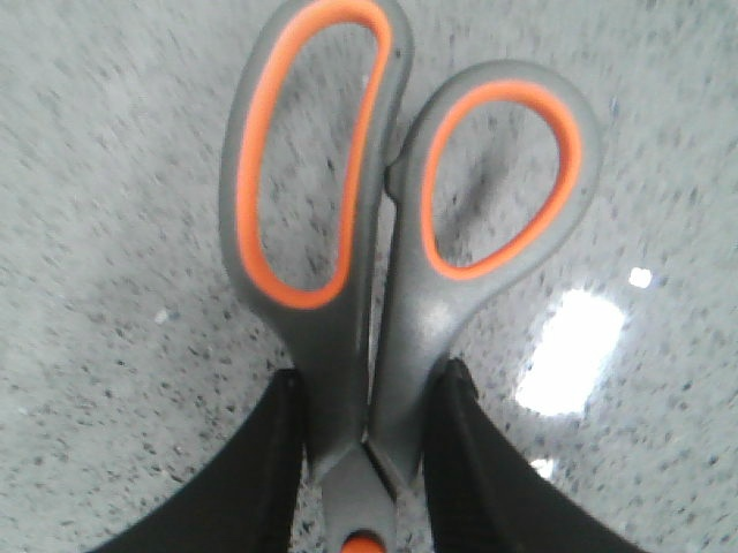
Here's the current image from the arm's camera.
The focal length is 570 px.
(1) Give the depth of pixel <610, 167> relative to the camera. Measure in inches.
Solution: About 7.0 in.
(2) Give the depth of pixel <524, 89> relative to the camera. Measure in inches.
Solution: About 4.2 in.
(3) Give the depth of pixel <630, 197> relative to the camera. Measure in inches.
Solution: About 6.9 in.
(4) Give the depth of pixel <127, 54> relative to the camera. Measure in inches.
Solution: About 7.7 in.
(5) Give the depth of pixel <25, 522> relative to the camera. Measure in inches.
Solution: About 7.2 in.
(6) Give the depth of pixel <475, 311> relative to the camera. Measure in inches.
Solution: About 4.2 in.
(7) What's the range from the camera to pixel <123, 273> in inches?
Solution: About 7.4 in.
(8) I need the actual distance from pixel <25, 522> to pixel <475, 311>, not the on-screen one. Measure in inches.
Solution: About 6.6 in.
